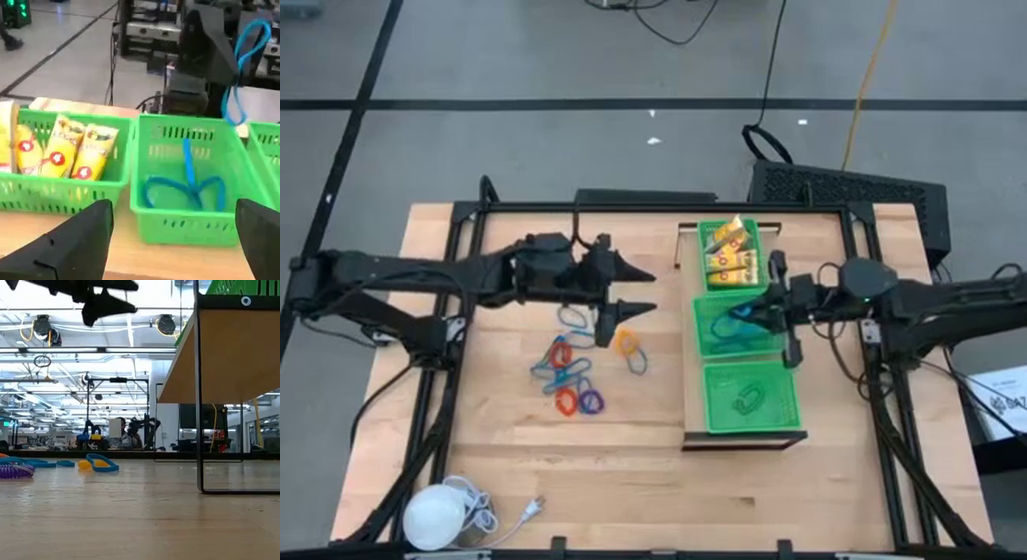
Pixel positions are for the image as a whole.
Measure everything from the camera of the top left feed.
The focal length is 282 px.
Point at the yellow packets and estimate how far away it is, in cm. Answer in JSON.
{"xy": [56, 148], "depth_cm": 26.6}
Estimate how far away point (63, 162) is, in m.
0.262
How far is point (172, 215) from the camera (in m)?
0.211
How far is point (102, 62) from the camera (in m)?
3.397
